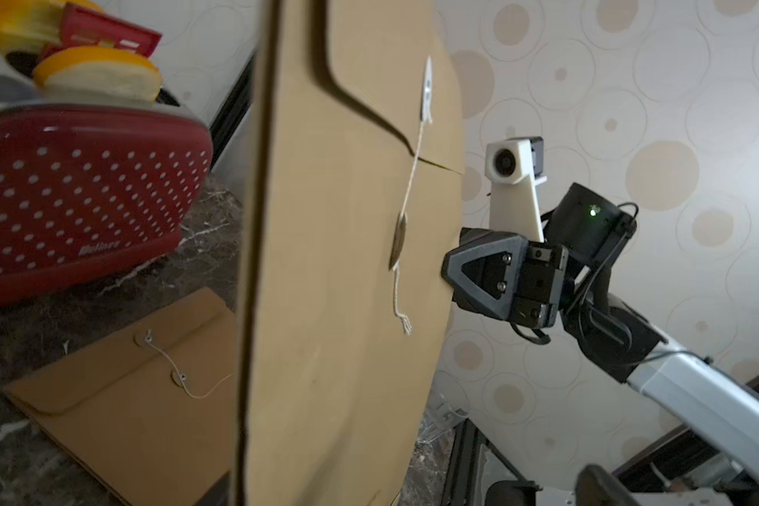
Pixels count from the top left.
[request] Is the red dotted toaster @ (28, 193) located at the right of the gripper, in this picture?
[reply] No
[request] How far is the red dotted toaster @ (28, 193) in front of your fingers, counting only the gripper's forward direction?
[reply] Roughly 22.9cm
